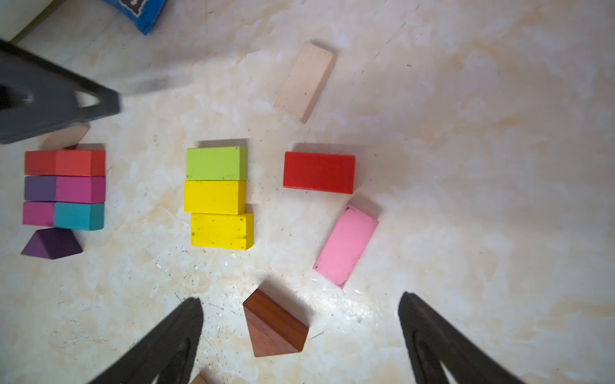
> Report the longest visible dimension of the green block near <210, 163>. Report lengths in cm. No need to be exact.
about 6cm
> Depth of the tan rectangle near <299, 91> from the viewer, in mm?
about 191mm
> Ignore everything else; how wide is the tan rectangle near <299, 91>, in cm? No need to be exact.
about 3cm
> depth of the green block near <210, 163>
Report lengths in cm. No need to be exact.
about 21cm
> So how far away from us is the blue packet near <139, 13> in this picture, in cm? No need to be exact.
about 24cm
